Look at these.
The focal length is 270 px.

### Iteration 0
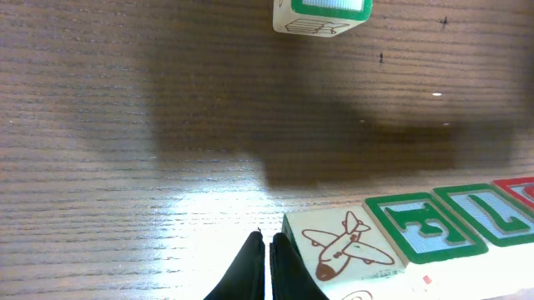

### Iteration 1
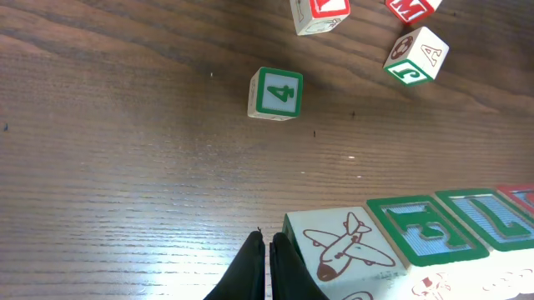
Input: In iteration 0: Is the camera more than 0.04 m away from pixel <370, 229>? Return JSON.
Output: {"answer": true}
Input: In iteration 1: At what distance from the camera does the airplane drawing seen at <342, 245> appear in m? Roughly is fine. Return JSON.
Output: {"answer_m": 0.09}
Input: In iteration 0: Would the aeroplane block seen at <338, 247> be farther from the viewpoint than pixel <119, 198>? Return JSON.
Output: {"answer": false}
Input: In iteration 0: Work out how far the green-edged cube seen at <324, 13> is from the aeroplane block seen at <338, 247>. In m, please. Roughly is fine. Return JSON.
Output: {"answer_m": 0.08}
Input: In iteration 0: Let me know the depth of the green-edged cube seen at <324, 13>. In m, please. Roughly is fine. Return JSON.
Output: {"answer_m": 0.09}
